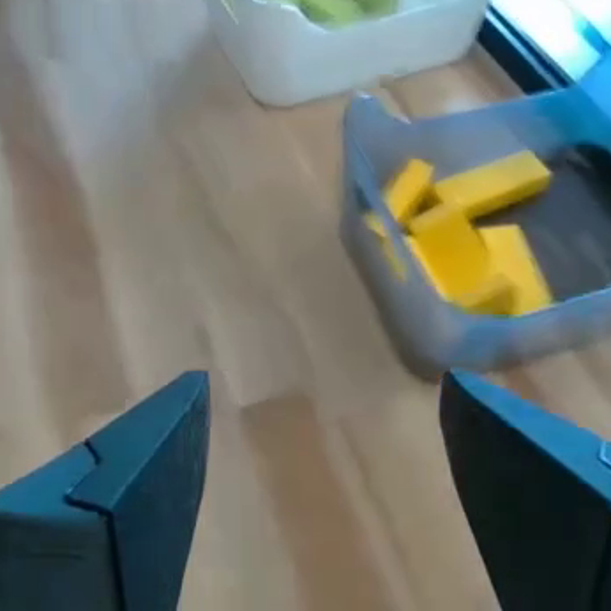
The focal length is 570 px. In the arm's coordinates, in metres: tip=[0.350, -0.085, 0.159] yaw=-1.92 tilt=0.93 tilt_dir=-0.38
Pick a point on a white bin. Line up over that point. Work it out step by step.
White bin: pixel (299, 60)
Going straight down, the gripper lands at: (284, 545)
Gap right in the picture ≈ 0.008 m
Gap up in the picture ≈ 0.284 m
Picture right, in the arm's axes = (cos(yaw), sin(yaw)) = (cos(-1.92), sin(-1.92)) = (-0.342, -0.940)
Picture up, in the arm's axes = (-sin(yaw), cos(yaw)) = (0.940, -0.342)
Move = gap right * picture right + gap up * picture up = 0.008 * (-0.342, -0.940) + 0.284 * (0.940, -0.342) = (0.264, -0.105) m
Goal = tip + move = (0.350, -0.085) + (0.264, -0.105) = (0.614, -0.190) m
Distance to move = sqrt(0.264^2 + (-0.105)^2) = 0.284 m
Lined up before the move (within 0.02 m)? 0.284 >= 0.02, so no
